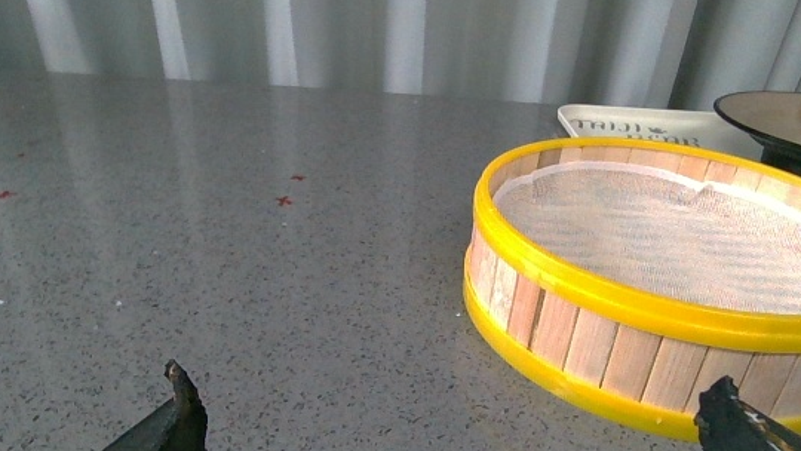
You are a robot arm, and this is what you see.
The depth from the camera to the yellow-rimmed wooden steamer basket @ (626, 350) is 25.7 centimetres.
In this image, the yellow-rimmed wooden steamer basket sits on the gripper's right.
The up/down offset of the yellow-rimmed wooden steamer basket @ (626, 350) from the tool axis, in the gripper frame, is 8.6 centimetres down.
